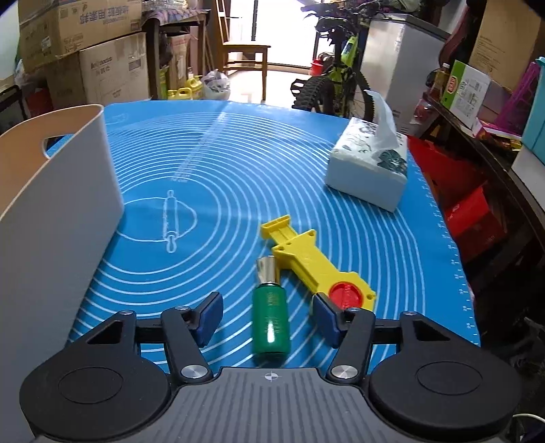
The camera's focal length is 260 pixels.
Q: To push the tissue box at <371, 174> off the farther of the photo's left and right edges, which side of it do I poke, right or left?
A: Right.
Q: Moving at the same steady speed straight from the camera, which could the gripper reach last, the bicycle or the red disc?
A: The bicycle.
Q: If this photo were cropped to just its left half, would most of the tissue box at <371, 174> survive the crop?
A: No.
